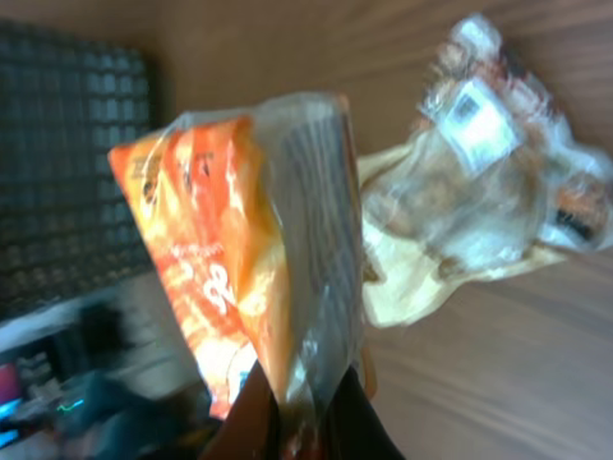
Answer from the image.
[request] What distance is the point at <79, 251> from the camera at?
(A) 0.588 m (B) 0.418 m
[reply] (A)
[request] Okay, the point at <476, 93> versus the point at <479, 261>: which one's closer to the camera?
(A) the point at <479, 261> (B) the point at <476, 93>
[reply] (B)
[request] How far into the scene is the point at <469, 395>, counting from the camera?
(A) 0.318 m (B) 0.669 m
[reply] (A)
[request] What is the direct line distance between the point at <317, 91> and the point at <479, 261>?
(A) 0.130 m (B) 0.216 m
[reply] (B)
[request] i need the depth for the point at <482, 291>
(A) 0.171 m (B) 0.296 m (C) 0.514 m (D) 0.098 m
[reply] (B)
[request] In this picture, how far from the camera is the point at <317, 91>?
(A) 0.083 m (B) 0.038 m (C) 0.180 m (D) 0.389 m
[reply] (D)
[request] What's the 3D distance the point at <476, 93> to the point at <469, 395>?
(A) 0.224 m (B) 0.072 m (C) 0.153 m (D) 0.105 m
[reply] (A)
